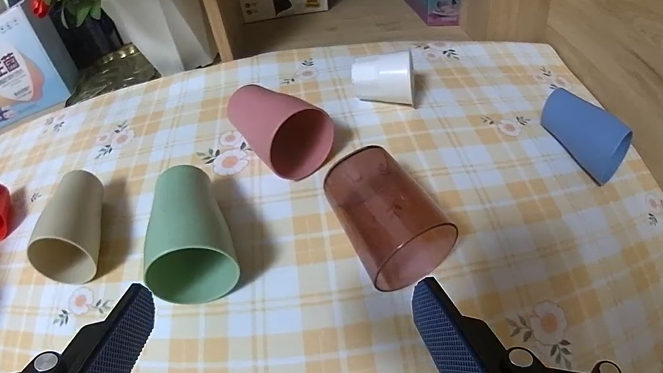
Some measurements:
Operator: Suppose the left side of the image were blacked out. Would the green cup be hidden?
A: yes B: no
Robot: A
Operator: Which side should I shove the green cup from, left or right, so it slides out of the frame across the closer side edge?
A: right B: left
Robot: A
